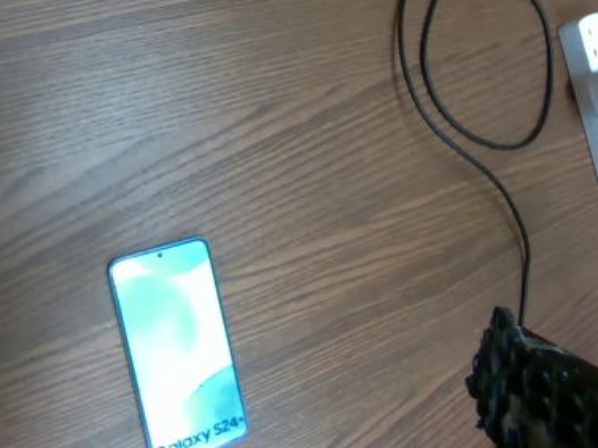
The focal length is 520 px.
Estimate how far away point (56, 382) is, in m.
0.35
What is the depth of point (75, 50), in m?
0.37
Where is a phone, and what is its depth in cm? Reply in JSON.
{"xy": [167, 299], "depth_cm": 37.8}
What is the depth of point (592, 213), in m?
0.56
